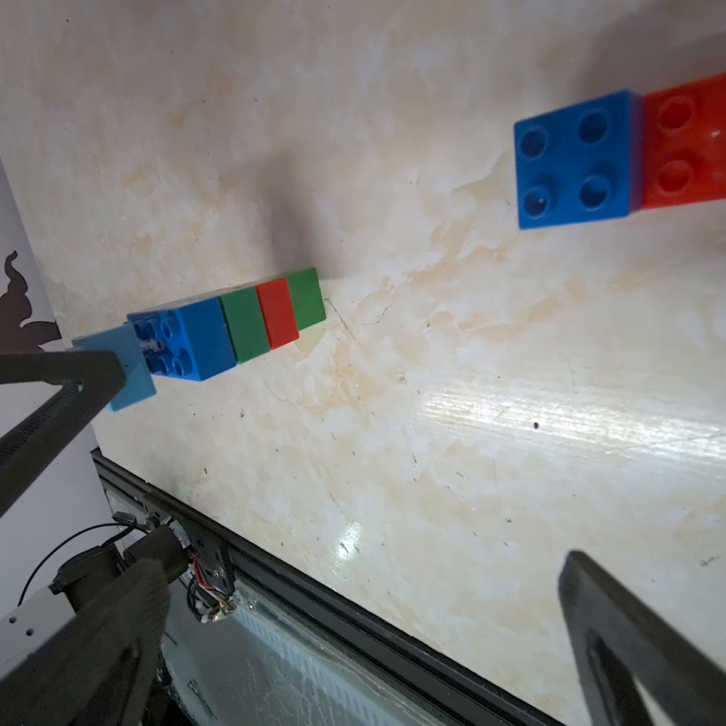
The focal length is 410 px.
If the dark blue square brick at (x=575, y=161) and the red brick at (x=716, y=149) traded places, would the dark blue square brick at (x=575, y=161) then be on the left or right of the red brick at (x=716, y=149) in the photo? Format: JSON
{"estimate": "right"}

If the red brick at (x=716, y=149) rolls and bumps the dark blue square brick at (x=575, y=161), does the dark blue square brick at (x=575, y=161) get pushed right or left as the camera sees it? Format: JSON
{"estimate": "left"}

